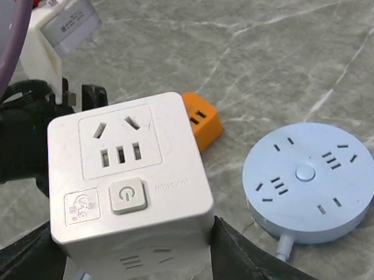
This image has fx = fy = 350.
Depth reading at the white cube socket adapter @ 127,172? Reply in plain English.
Measured from the camera, the white cube socket adapter @ 127,172 is 129 millimetres away.

gripper aperture needed for the white cube socket adapter @ 127,172? Reply in plain English.
To grasp the white cube socket adapter @ 127,172, the gripper must open about 58 millimetres.

Work out how far the round pale-blue socket hub @ 310,181 is from the camera's viewpoint. Reply in plain English.
The distance between the lens and the round pale-blue socket hub @ 310,181 is 273 millimetres.

How far back from the lens is the orange strip @ 201,119? Reply in plain English.
Looking through the camera, the orange strip @ 201,119 is about 337 millimetres away.

